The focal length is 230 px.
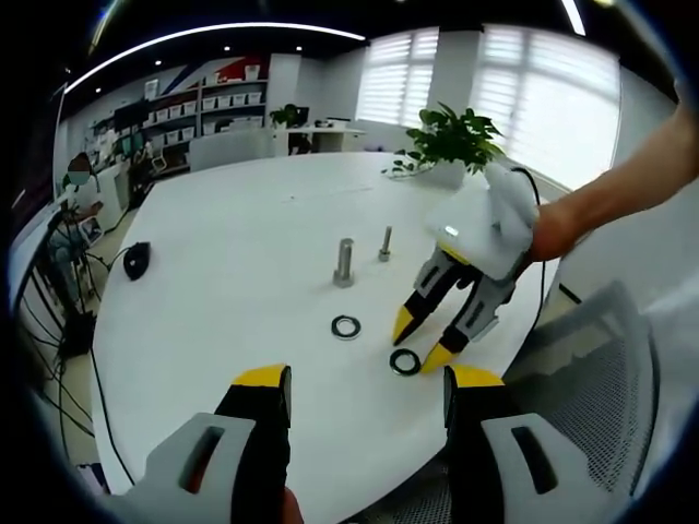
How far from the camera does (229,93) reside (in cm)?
276.8

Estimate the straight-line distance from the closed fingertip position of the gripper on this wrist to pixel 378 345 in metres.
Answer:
0.146

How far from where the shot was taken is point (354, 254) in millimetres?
395

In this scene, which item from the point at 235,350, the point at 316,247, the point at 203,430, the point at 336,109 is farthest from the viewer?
the point at 336,109

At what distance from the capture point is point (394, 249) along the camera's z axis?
16.79 inches

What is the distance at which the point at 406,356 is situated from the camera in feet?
0.813

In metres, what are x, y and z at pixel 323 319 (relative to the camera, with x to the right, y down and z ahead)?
(-0.047, 0.064, 0.277)

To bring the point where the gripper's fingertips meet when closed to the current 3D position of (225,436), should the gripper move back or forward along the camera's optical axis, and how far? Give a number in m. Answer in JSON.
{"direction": "back", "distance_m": 0.066}

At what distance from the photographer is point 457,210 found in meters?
0.147

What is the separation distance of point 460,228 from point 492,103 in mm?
2966

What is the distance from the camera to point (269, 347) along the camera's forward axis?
0.763ft

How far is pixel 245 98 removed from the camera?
299.0 centimetres

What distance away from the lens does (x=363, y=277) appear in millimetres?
351

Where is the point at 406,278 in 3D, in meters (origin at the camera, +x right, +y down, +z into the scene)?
(0.071, 0.018, 0.362)

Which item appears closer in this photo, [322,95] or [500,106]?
[500,106]

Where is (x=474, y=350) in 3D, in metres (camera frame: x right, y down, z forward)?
(0.145, 0.108, 0.259)

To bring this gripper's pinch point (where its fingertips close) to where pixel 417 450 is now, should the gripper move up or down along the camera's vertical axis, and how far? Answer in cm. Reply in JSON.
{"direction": "down", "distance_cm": 11.1}

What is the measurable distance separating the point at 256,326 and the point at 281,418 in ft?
0.675

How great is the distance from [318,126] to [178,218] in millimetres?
3222

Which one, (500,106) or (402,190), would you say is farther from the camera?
(500,106)

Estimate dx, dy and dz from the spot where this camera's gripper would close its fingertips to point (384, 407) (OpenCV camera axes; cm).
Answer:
(1.9, 7.9, 8.0)

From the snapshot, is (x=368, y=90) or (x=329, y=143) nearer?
(x=329, y=143)

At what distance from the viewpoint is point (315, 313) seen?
28.3 cm

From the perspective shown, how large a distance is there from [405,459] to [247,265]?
338 millimetres

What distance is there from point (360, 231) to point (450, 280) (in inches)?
10.80

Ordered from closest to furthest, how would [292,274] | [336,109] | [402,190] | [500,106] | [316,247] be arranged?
[292,274] < [316,247] < [402,190] < [500,106] < [336,109]

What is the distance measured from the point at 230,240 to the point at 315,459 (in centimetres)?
38.5
